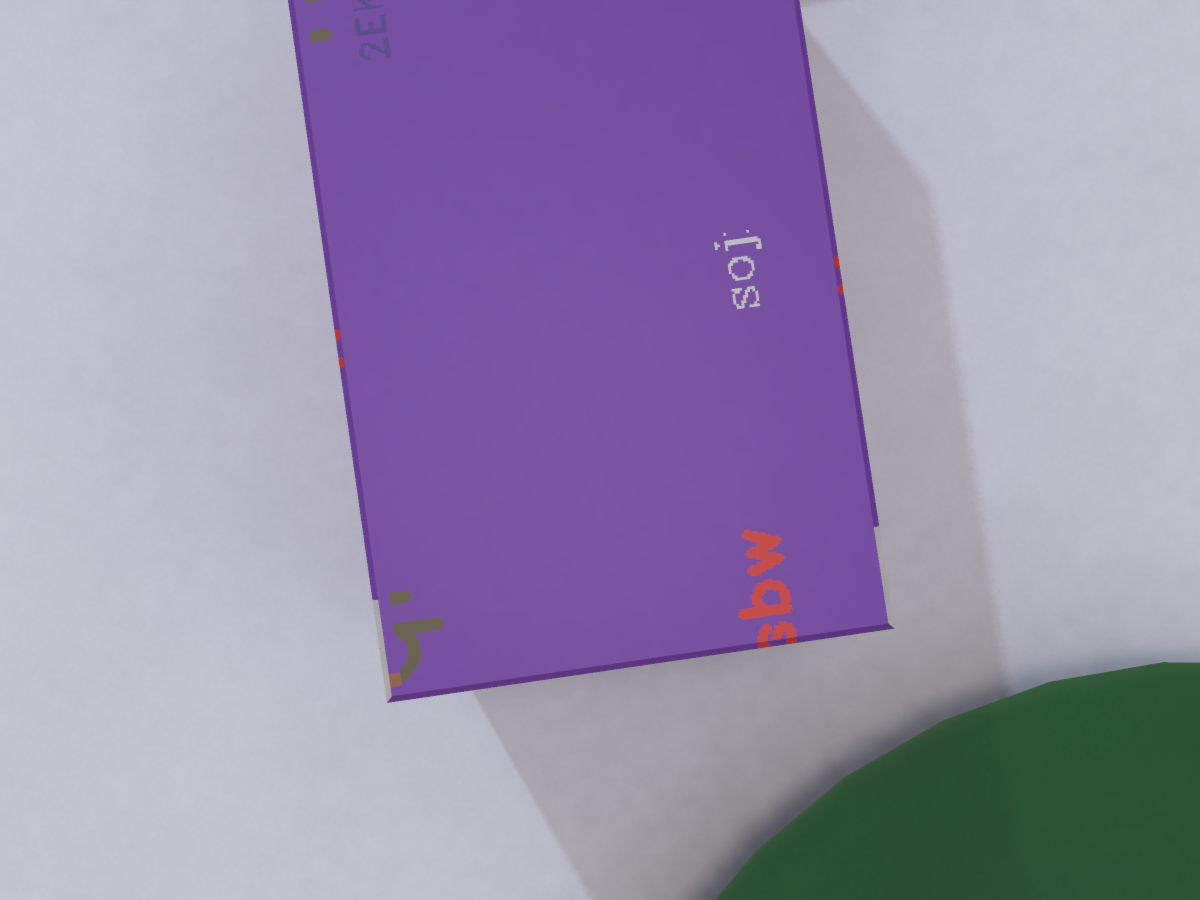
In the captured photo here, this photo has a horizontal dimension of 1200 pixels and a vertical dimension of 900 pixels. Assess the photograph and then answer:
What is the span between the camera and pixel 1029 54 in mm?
285

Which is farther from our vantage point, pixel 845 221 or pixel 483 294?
pixel 845 221

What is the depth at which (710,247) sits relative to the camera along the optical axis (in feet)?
0.665

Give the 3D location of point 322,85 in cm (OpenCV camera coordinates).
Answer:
(-3.4, -4.4, 20.3)

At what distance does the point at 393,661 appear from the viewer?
201 millimetres

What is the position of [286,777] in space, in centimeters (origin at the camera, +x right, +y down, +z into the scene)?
(-5.2, 5.5, 28.1)

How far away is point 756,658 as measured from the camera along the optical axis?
0.281 m

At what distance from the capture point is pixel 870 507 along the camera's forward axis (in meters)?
0.201

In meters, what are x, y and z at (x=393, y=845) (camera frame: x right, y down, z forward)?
(-0.035, 0.066, 0.280)

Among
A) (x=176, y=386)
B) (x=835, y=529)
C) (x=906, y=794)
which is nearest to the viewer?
(x=835, y=529)

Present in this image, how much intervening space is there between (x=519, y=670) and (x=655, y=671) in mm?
83

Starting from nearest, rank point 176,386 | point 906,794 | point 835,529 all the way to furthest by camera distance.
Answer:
point 835,529, point 906,794, point 176,386

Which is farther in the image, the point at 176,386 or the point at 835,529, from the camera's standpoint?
the point at 176,386

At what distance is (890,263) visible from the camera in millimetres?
284

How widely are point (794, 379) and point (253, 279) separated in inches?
4.62

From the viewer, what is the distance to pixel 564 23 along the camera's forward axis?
0.668 feet

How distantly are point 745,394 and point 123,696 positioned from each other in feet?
0.441

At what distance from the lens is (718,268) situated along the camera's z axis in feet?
0.664

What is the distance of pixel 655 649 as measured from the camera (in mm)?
201

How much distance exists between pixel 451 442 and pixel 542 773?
0.096 m

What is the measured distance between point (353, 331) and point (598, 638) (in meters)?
0.047

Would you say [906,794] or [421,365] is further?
[906,794]

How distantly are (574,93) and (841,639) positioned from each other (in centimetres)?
11.7
